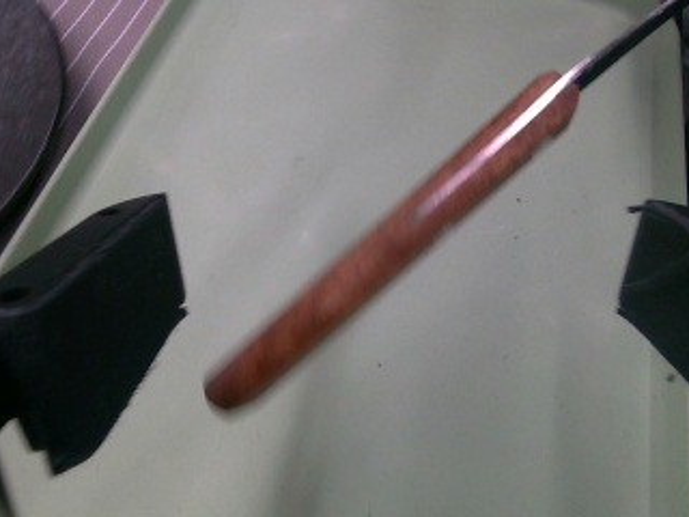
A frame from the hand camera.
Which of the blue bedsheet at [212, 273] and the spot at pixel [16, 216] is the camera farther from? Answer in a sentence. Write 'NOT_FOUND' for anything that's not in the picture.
NOT_FOUND

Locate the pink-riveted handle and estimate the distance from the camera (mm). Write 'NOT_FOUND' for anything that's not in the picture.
NOT_FOUND

